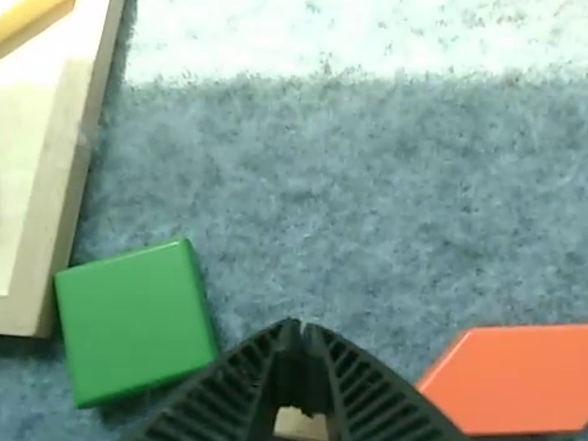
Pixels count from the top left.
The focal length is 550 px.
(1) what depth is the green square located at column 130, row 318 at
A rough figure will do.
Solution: The distance between the lens and the green square located at column 130, row 318 is 140 millimeters.
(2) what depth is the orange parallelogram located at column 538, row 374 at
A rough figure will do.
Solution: The distance between the lens and the orange parallelogram located at column 538, row 374 is 128 millimeters.
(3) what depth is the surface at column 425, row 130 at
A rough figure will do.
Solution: The distance between the lens and the surface at column 425, row 130 is 156 millimeters.
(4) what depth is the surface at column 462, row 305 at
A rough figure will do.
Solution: The distance between the lens and the surface at column 462, row 305 is 142 millimeters.
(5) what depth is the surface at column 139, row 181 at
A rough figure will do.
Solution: The distance between the lens and the surface at column 139, row 181 is 159 millimeters.
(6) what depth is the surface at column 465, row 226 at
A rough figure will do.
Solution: The distance between the lens and the surface at column 465, row 226 is 148 millimeters.
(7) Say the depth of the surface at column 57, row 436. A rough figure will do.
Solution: The distance from the camera to the surface at column 57, row 436 comes out to 143 millimeters.
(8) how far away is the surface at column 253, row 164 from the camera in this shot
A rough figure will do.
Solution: Measured from the camera, the surface at column 253, row 164 is 157 millimeters away.
